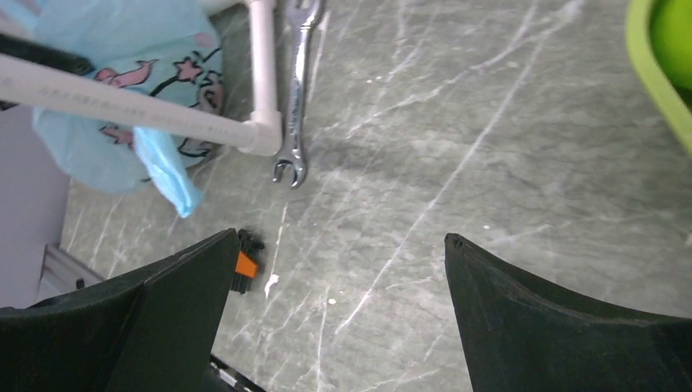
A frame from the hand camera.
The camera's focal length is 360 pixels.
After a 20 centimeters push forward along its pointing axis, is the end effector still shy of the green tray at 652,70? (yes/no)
no

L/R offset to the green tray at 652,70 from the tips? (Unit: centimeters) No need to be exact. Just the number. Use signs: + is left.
-16

